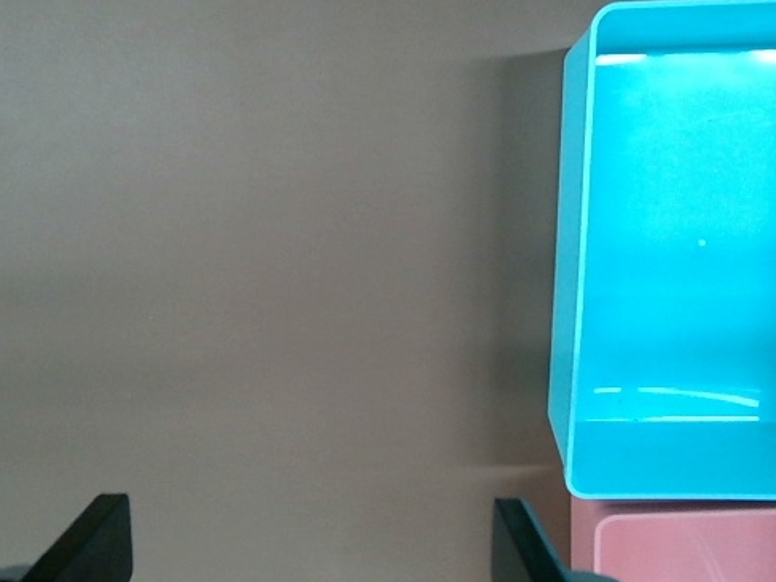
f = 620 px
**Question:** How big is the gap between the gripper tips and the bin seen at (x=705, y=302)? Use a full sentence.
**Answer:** The gap from the gripper tips to the bin seen at (x=705, y=302) is around 43.2 cm.

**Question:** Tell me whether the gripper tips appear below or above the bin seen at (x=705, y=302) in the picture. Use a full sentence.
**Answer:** The gripper tips appear below the bin seen at (x=705, y=302) in the picture.

